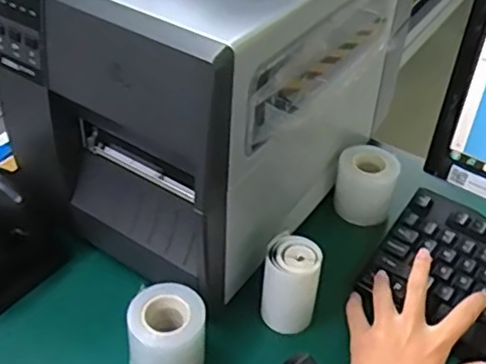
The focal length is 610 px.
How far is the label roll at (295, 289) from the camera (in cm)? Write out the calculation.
Edges: (298, 235), (281, 334)
True size ≈ 8.8 cm
Size in the image = √((298 − 281)² + (334 − 235)²) = 100 px
Depth = focal length × true size / size in the image = 610 × 8.8 / 100 = 53.7 cm
